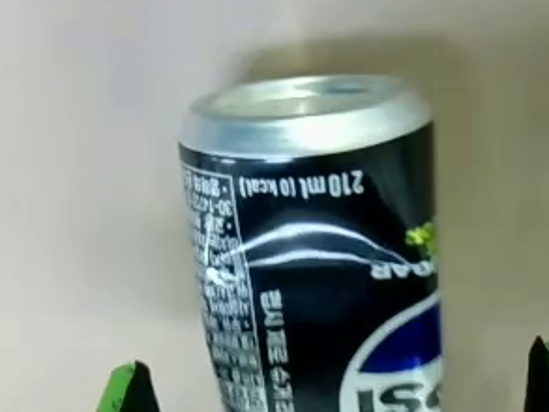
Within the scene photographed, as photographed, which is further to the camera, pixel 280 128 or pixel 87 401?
pixel 87 401

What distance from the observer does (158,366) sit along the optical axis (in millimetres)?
200

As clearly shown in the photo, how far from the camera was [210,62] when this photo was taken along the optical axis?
0.162 meters

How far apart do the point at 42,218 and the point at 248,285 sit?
0.087m

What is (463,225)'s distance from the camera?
16.6cm

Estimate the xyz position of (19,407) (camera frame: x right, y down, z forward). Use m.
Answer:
(-0.090, 0.070, 0.220)

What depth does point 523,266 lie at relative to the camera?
168 mm

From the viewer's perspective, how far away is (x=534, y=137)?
0.155m

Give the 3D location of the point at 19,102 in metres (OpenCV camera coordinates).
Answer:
(-0.069, -0.028, 0.176)

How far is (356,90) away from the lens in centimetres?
13.0

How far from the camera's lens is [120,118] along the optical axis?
6.76 inches

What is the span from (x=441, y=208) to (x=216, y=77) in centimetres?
6.4

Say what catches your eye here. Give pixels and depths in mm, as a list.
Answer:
- can (319,313): 128 mm

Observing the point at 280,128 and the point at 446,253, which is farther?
the point at 446,253

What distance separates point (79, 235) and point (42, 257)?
0.016 metres

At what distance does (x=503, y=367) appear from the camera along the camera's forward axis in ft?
0.590

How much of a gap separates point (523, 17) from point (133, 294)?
12.8 cm

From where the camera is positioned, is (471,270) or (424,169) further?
(471,270)
